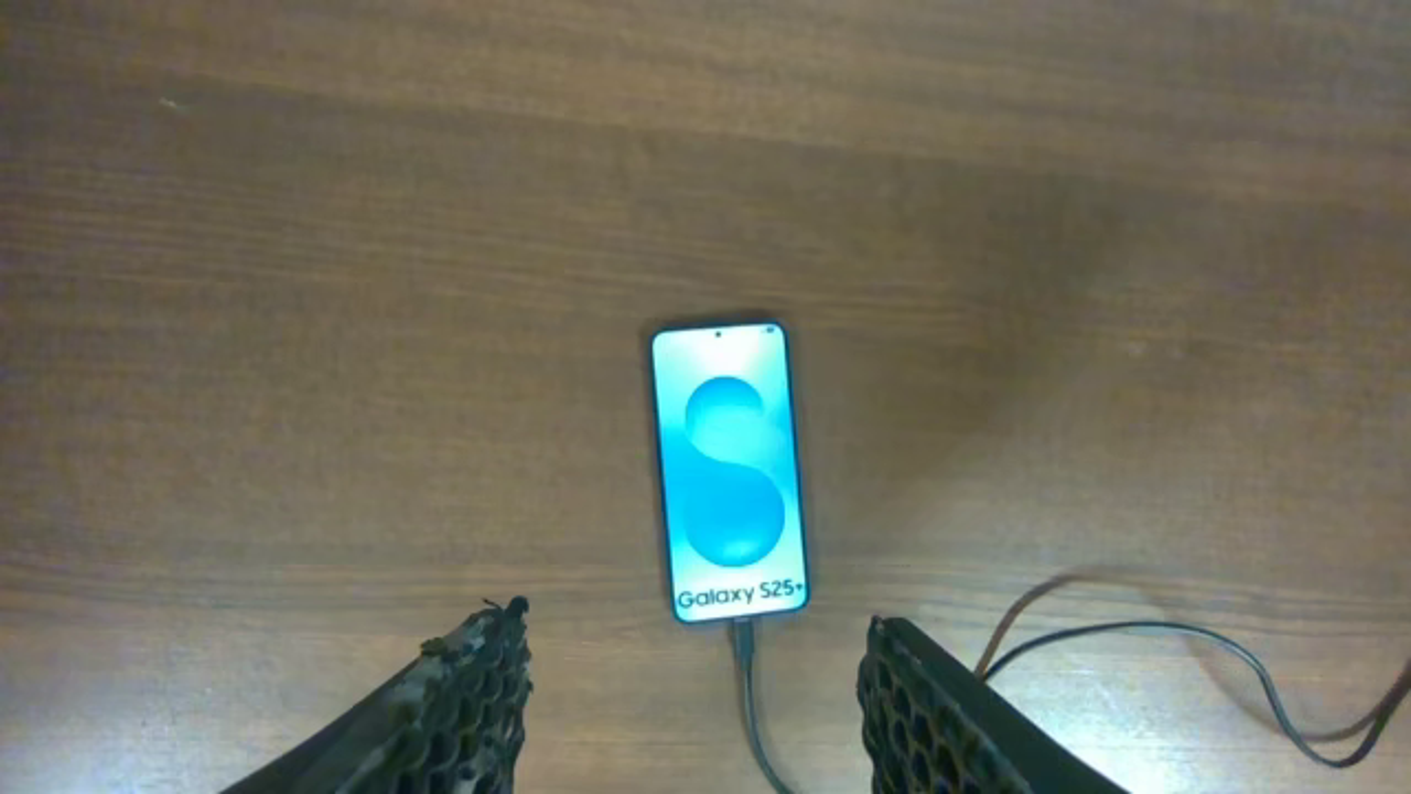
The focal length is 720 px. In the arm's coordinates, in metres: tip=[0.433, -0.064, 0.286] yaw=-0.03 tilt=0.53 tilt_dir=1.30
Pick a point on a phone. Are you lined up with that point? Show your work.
Phone: at (722, 384)
Going straight down, the gripper lands at: (630, 489)
Gap right in the picture ≈ 0.048 m
Gap up in the picture ≈ 0.056 m
Picture right, in the arm's axes = (cos(yaw), sin(yaw)) = (cos(-0.03), sin(-0.03)) = (1.000, -0.030)
Picture up, in the arm's axes = (-sin(yaw), cos(yaw)) = (0.030, 1.000)
Move = gap right * picture right + gap up * picture up = 0.048 * (1.000, -0.030) + 0.056 * (0.030, 1.000) = (0.050, 0.055) m
Goal = tip + move = (0.433, -0.064) + (0.050, 0.055) = (0.483, -0.009) m
Distance to move = sqrt(0.050^2 + 0.055^2) = 0.074 m
Lined up (within 0.02 m)? 0.074 >= 0.02, so no
